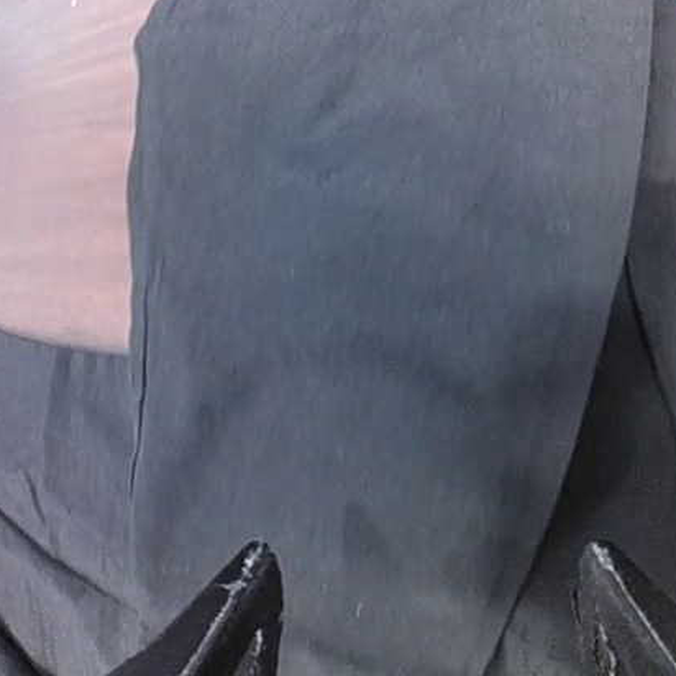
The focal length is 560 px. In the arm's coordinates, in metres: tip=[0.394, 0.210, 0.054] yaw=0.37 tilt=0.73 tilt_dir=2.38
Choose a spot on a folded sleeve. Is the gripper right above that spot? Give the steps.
Folded sleeve: at (429, 602)
Spot straight below the gripper: (480, 537)
Offset right in the picture ≈ -0.013 m
Offset up in the picture ≈ -0.019 m
Picture right, in the arm's axes = (cos(yaw), sin(yaw)) = (cos(0.37), sin(0.37)) = (0.932, 0.362)
Picture up, in the arm's axes = (-sin(yaw), cos(yaw)) = (-0.362, 0.932)
Move = offset right * picture right + offset up * picture up = -0.013 * (0.932, 0.362) + (-0.019) * (-0.362, 0.932) = (-0.005, -0.022) m
Target = tip + move = (0.394, 0.210) + (-0.005, -0.022) = (0.389, 0.188) m
Distance to move = sqrt((-0.005)^2 + (-0.022)^2) = 0.023 m
Lined up (within 0.02 m)? 0.023 >= 0.02, so no
